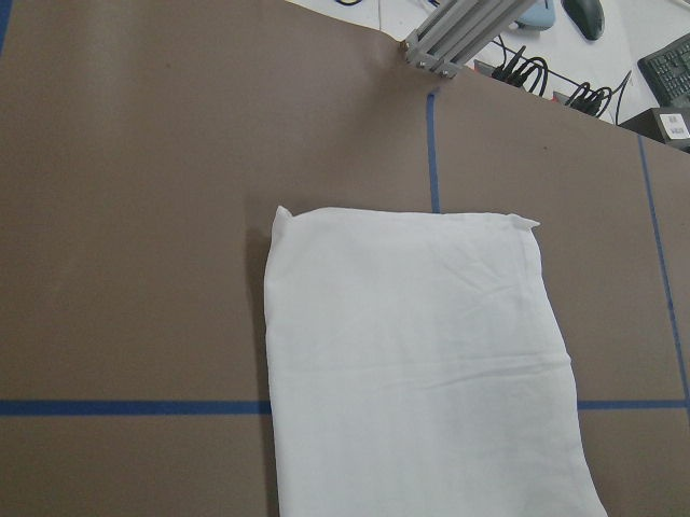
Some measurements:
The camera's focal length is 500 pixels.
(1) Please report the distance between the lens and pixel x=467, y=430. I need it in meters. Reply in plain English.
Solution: The range from the camera to pixel x=467, y=430 is 0.466 m.
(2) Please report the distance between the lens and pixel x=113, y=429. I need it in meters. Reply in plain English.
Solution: The range from the camera to pixel x=113, y=429 is 0.334 m.
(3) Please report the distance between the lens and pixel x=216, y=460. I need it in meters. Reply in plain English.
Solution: The range from the camera to pixel x=216, y=460 is 0.358 m.
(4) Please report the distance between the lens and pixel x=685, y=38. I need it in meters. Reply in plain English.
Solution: The range from the camera to pixel x=685, y=38 is 1.111 m.
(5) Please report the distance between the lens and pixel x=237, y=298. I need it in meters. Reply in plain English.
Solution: The range from the camera to pixel x=237, y=298 is 0.399 m.
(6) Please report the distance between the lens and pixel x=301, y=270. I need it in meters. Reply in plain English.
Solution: The range from the camera to pixel x=301, y=270 is 0.429 m.
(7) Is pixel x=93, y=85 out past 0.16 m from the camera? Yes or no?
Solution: yes
